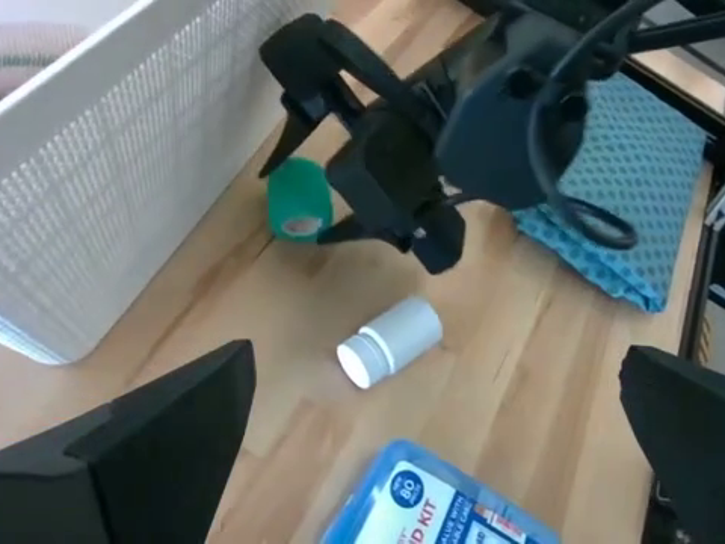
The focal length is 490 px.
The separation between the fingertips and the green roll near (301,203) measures 28.0 cm.
